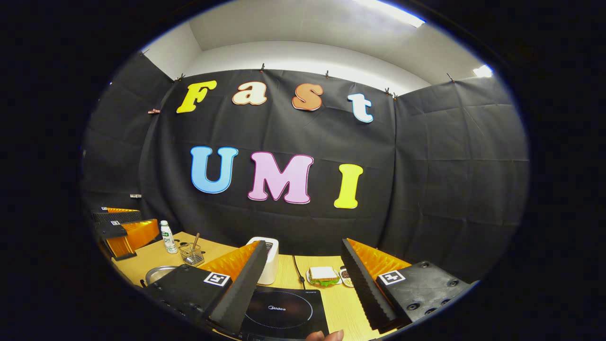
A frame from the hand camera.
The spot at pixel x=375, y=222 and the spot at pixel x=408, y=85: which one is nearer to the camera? The spot at pixel x=375, y=222 is nearer the lens.
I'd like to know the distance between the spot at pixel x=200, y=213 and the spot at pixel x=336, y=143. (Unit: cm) The distance is about 103.3 cm.
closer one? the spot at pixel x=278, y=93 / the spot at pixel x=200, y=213 Should be the spot at pixel x=200, y=213.
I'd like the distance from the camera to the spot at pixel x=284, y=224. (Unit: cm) 91.4 cm.
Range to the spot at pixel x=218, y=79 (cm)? Its depth is about 82.7 cm.
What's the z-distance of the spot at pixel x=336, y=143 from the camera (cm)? 97.8 cm or so.
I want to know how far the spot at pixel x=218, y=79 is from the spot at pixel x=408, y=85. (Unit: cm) It comes to 198.0 cm.
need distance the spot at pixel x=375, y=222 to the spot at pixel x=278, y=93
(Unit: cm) Roughly 127.1 cm.
